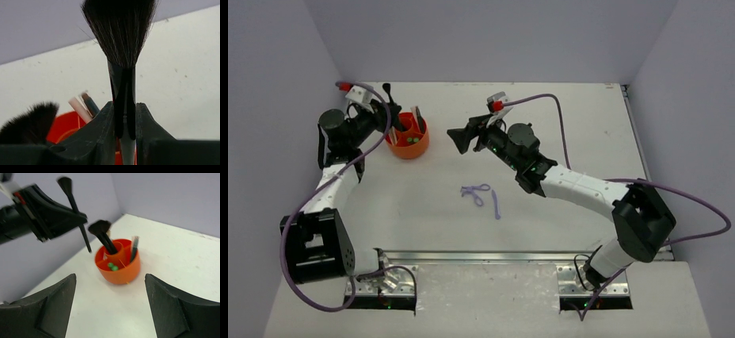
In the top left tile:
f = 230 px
Which one's further back, the black brush @ (119, 17) or the surface at (200, 138)?
the surface at (200, 138)
The surface at (128, 107) and the black brush @ (119, 17): distance? A rough figure will do. Say it as you would aloud.
fifty-two millimetres
How much farther off is the surface at (27, 1) than the surface at (123, 26)? A rough figure will do. Say it as you would aloud.
three hundred seventy-two millimetres
